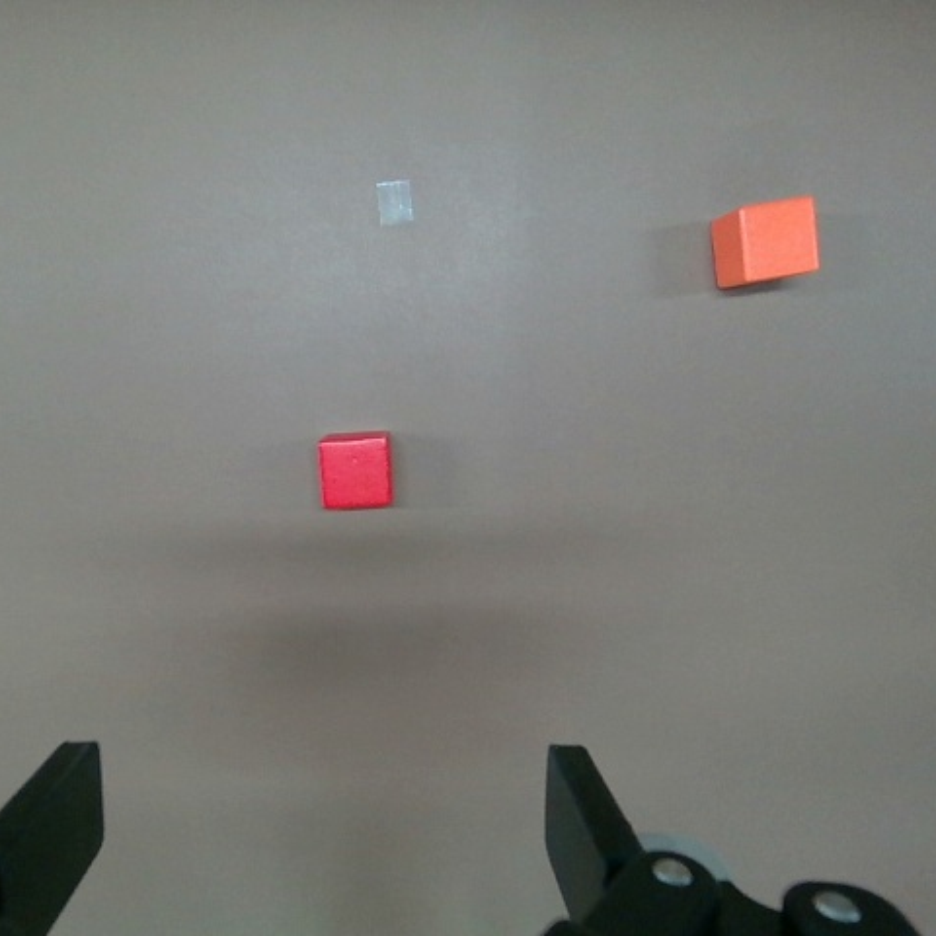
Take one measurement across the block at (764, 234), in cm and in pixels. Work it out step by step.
Actual size ≈ 5.1 cm
Edge pixels: (759, 203), (772, 280)
Apparent size = √((772 − 759)² + (280 − 203)²) = 78 px
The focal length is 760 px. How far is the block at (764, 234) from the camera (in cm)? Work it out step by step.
Distance from the camera = focal length × actual size / apparent size = 760 × 5.1 / 78 = 49.7 cm
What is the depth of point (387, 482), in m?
0.530
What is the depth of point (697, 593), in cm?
58.5
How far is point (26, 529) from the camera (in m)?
0.593
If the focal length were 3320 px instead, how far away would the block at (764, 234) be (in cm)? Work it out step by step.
Distance from the camera = focal length × actual size / apparent size = 3320 × 5.1 / 78 = 217.1 cm
